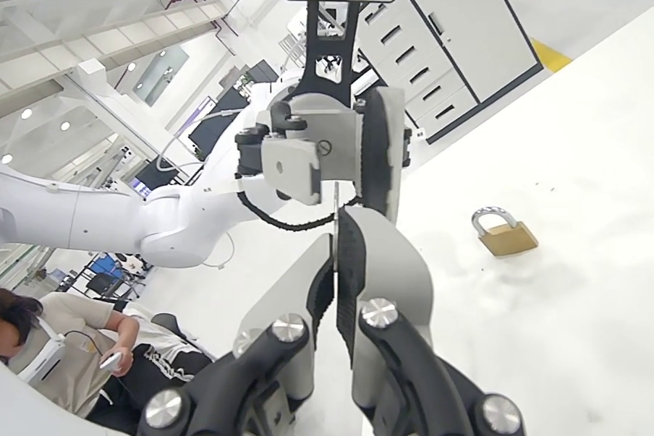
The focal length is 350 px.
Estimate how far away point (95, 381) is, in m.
1.325
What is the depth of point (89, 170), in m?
5.787
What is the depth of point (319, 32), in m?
0.237
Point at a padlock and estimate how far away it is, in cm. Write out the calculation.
Position in the image: (505, 240)
Endpoints: (486, 246), (515, 220)
Span in the image = sqrt((515 - 486)^2 + (246 - 220)^2) = 39 px
Actual span: about 3.9 cm
Distance = focal length * actual span / span in the image = 350 * 3.9 / 39 = 35.0 cm
